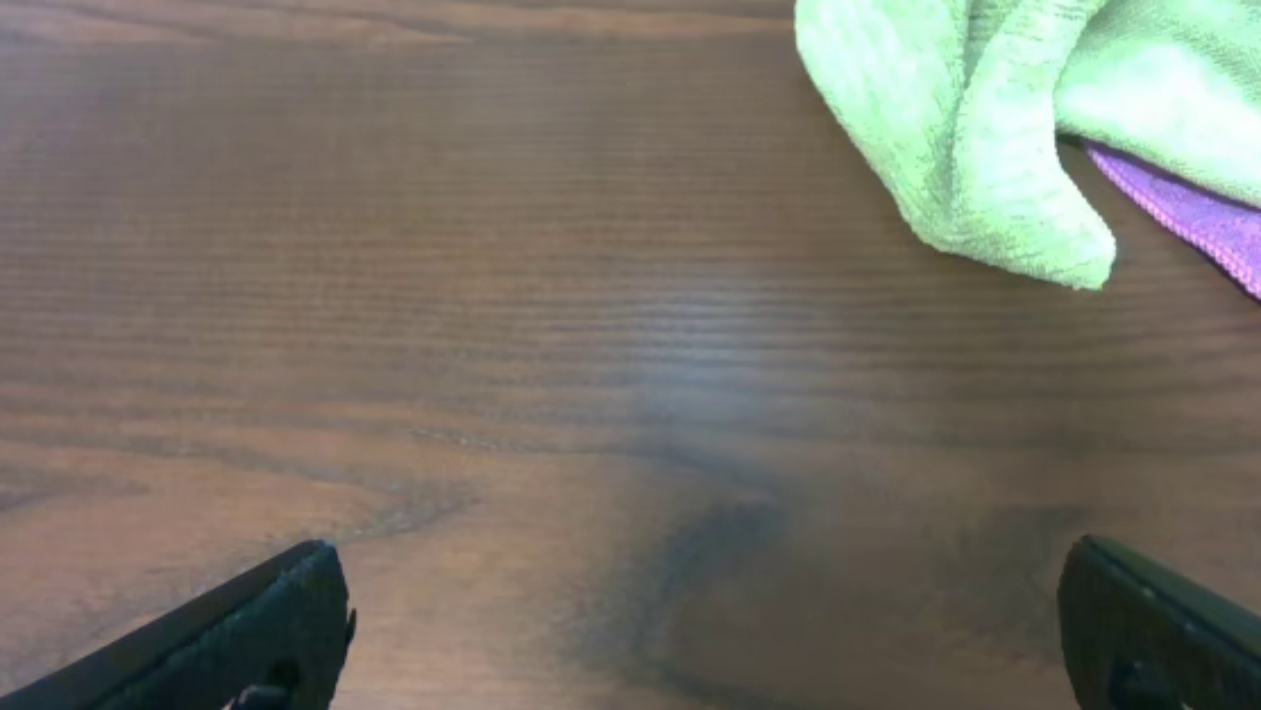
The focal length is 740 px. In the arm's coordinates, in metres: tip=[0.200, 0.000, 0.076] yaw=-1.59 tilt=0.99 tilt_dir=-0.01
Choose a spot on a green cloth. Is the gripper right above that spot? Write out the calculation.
Green cloth: at (1205, 44)
Going straight down, the gripper lands at: (698, 678)
Error right in the image ≈ 0.156 m
Error up in the image ≈ 0.171 m
Image right, in the arm's axes = (cos(yaw), sin(yaw)) = (cos(-1.59), sin(-1.59)) = (-0.019, -1.000)
Image up, in the arm's axes = (-sin(yaw), cos(yaw)) = (1.000, -0.019)
Move = error right × image right + error up × image up = 0.156 × (-0.019, -1.000) + 0.171 × (1.000, -0.019) = (0.168, -0.159) m
Target = tip + move = (0.200, 0.000) + (0.168, -0.159) = (0.368, -0.159) m
Distance to move = √(0.168² + (-0.159)²) = 0.231 m
Lined up (within 0.02 m)? 0.231 ≥ 0.02, so no
